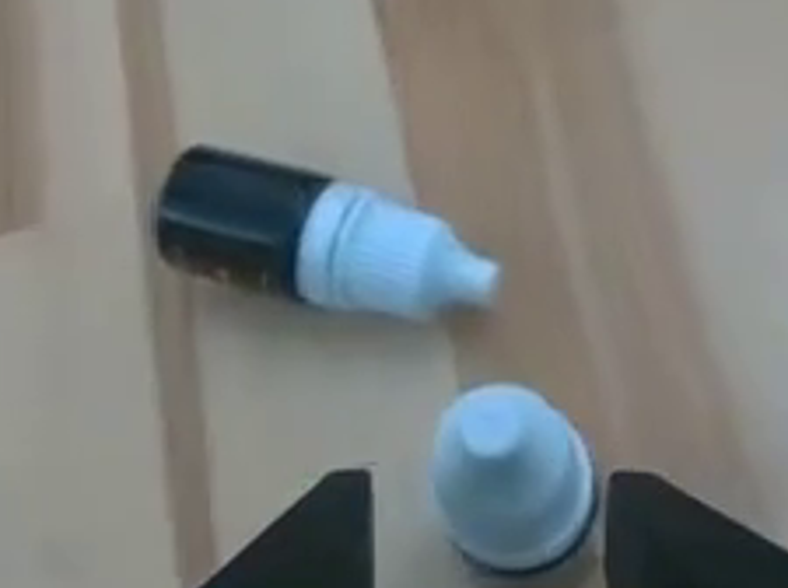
Would a line sliding down from the top of the photo reach the bottle at <274, 229> before the white cap at <513, 474>?
Yes.

With image x growing to the right, if the target is the white cap at <513, 474> and the gripper is at the bottle at <274, 229>, is the error (target x minus gripper x) positive or negative?
Positive.

Rotate the picture so its right edge becomes the top. Is the white cap at <513, 474> now below or above the bottle at <274, 229>?
Above.

